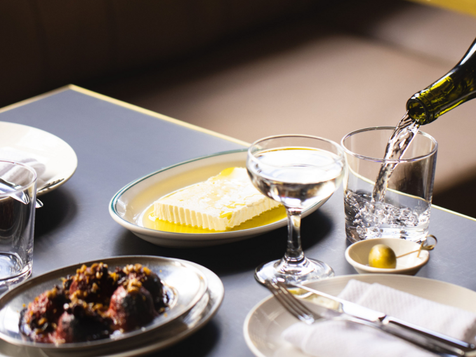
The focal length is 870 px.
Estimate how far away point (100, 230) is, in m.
0.867
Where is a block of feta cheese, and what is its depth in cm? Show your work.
Pixel: (214, 201)
Edge pixels: (153, 210), (275, 201)
Size in the image = sqrt((275 - 153)^2 + (210 - 201)^2) = 122 px
True size: about 12.2 cm
Distance = focal length * true size / size in the image = 870 * 12.2 / 122 = 87.0 cm
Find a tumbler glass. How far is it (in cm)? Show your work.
Pixel: (399, 190)
Edge pixels: (388, 127), (388, 236)
Size in the image = 236 - 127 = 109 px
True size: about 10.2 cm
Distance = focal length * true size / size in the image = 870 * 10.2 / 109 = 81.4 cm
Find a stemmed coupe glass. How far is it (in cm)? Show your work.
Pixel: (297, 193)
Edge pixels: (293, 282), (296, 134)
Size in the image = sqrt((296 - 293)^2 + (282 - 134)^2) = 148 px
True size: about 12.7 cm
Distance = focal length * true size / size in the image = 870 * 12.7 / 148 = 74.7 cm
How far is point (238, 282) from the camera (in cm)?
77.3
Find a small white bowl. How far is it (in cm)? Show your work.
Pixel: (399, 249)
Edge pixels: (345, 254), (429, 258)
Size in the image = sqrt((429 - 345)^2 + (258 - 254)^2) = 84 px
True size: about 7.5 cm
Distance = focal length * true size / size in the image = 870 * 7.5 / 84 = 77.7 cm
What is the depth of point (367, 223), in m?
0.818
